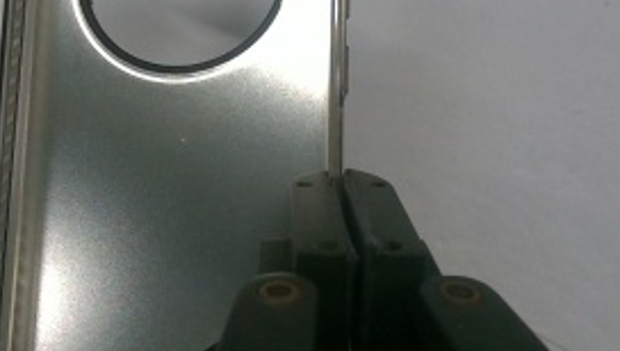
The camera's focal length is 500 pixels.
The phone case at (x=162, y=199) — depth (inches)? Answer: 4.3
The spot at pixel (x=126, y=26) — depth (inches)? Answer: 7.0
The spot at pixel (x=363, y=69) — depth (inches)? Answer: 6.6
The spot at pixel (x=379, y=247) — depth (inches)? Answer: 3.0
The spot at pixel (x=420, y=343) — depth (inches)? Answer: 2.8
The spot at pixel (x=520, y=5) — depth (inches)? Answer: 6.7
